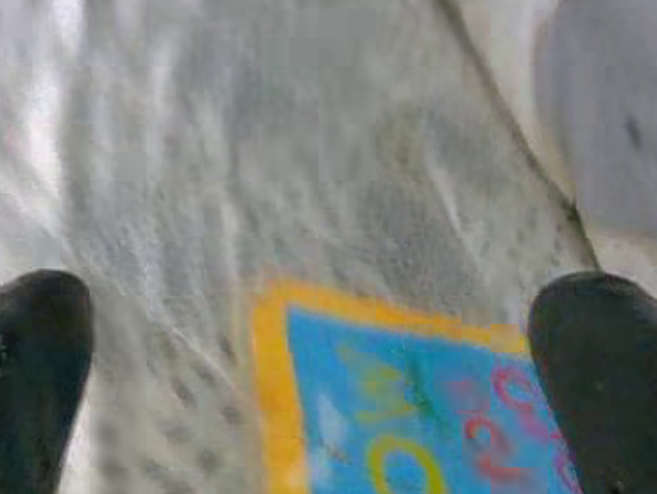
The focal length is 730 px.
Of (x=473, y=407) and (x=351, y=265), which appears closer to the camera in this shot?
(x=473, y=407)

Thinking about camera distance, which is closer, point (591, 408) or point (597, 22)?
point (591, 408)

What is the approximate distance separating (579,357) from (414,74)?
1.442ft

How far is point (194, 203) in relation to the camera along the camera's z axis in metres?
0.32

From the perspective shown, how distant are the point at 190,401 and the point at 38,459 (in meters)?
0.17

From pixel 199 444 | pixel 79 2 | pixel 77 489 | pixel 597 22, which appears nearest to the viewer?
pixel 77 489

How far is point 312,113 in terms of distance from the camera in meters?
0.41

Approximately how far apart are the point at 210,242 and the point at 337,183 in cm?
9.6

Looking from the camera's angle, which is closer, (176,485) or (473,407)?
(176,485)

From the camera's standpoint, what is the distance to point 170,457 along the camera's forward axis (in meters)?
0.23

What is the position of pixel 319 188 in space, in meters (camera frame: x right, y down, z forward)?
(-0.005, -0.029, 0.365)

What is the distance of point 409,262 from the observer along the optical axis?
356 millimetres

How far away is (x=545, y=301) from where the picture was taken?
10.4cm

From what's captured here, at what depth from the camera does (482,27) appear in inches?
21.19

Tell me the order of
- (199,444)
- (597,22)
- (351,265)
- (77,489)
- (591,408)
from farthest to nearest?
1. (597,22)
2. (351,265)
3. (199,444)
4. (77,489)
5. (591,408)

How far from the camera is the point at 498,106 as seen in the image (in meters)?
0.53

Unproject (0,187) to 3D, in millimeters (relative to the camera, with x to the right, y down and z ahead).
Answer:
(-128, -24, 275)

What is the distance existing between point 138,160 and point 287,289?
0.09 m

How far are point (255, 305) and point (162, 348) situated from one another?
0.152 feet

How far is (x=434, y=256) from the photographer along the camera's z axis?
1.212 ft

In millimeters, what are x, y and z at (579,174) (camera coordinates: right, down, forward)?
(146, -42, 440)

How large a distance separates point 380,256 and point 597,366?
261 millimetres

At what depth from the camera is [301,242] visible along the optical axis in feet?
1.08
